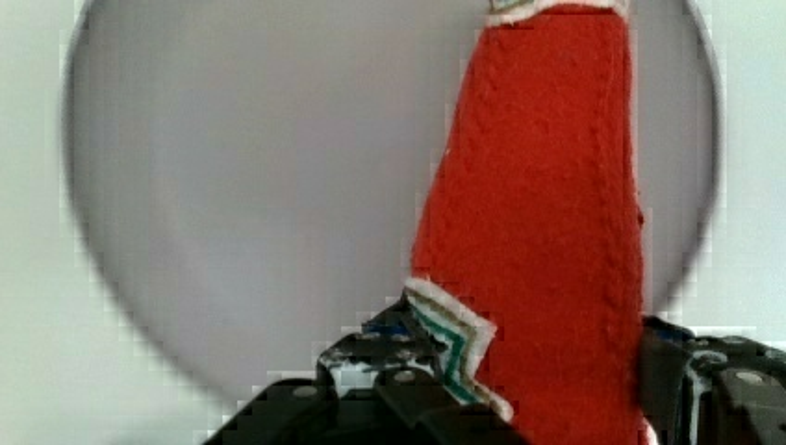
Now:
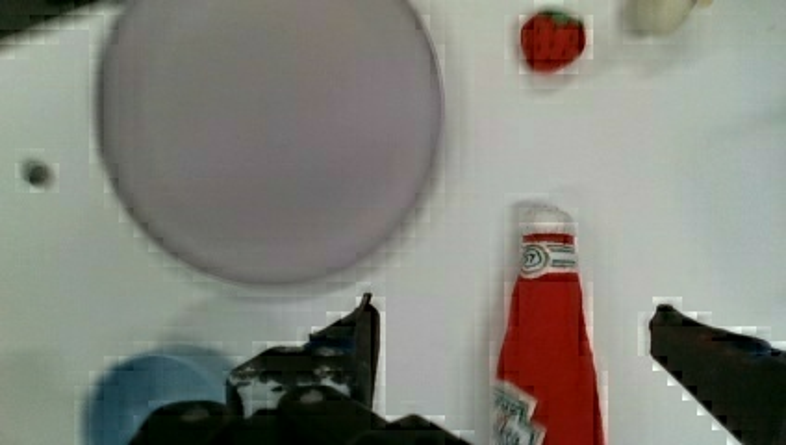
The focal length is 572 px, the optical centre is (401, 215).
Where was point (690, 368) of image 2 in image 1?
on the gripper
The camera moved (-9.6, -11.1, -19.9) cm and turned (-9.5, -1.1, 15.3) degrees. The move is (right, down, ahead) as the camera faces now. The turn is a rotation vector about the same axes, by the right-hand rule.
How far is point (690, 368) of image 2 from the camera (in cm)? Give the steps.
Match in image 1: it moves with the camera, so can't triangulate
Estimated depth ≈ 15.1 cm
